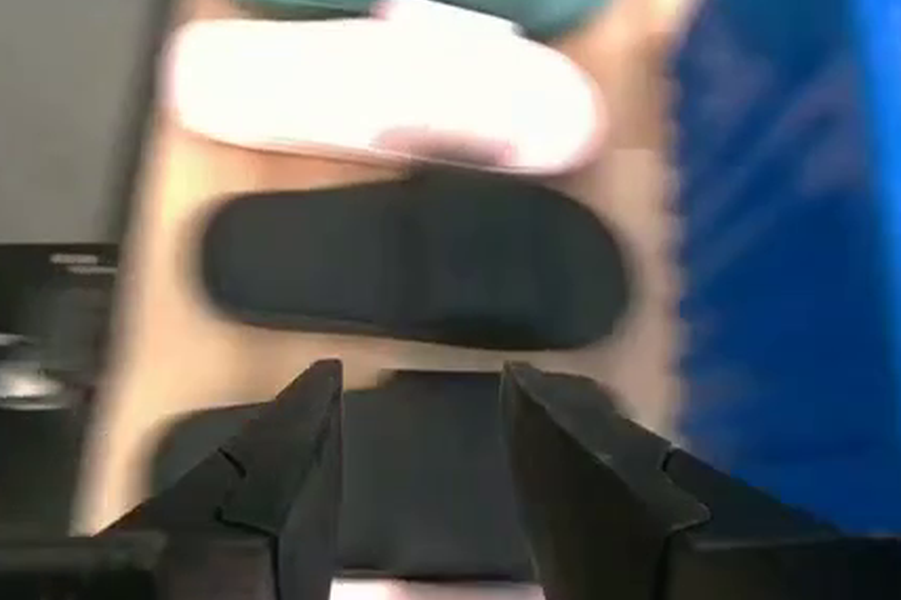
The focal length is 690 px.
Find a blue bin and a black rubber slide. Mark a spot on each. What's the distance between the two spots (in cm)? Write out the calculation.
Blue bin: pixel (862, 64), depth: about 20.5 cm
Black rubber slide: pixel (464, 257), depth: about 36.2 cm
Difference across the image: about 11.4 cm
Depth difference = 36.2 - 20.5 = 15.7 cm
Distance = sqrt(difference across the image^2 + depth difference^2) = sqrt(11.4^2 + 15.7^2) = 19.4 cm
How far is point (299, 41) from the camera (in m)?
0.413
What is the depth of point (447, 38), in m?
0.396
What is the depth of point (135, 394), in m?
0.362
